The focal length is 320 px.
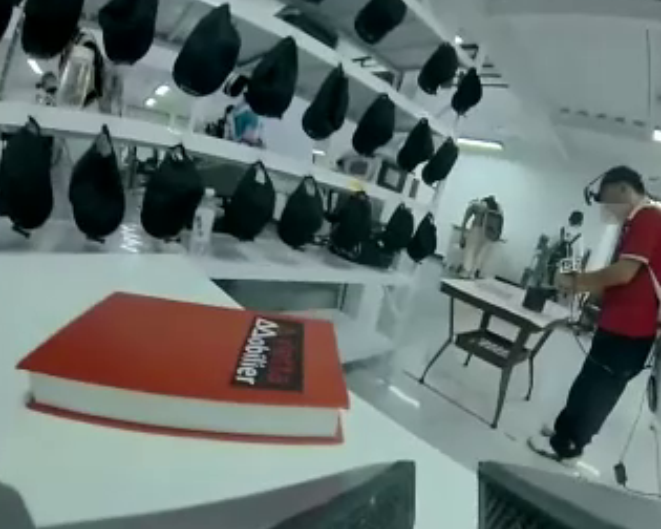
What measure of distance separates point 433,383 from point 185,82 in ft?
6.215

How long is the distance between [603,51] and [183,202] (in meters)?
3.272

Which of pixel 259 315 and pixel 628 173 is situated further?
pixel 628 173

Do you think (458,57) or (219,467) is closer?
(219,467)

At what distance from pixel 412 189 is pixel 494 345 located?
1.118 m

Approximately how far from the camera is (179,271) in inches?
23.89

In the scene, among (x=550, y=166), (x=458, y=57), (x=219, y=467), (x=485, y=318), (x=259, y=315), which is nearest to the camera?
(x=219, y=467)

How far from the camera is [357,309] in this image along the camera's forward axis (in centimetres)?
228.2

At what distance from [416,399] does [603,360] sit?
1.030 metres

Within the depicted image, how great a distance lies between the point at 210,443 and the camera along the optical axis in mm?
209

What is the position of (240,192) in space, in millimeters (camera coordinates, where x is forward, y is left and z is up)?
(1058, 291, 229)

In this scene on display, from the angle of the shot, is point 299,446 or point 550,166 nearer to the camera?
point 299,446

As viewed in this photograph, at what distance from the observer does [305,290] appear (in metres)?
2.217

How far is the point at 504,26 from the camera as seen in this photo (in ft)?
7.232

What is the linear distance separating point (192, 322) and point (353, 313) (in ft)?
6.673

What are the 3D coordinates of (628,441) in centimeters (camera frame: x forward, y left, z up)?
(120.5, -181.3, -113.7)

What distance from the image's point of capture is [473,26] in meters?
2.153

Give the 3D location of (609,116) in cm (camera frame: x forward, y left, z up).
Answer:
(268.9, -314.7, 197.1)

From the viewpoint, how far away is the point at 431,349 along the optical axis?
2.318 m

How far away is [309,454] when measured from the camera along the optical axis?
218mm

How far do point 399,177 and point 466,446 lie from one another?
149.9cm

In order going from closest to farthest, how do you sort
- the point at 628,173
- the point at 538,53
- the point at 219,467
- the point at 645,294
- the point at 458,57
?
the point at 219,467 < the point at 645,294 < the point at 628,173 < the point at 458,57 < the point at 538,53

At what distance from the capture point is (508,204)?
4.264 metres
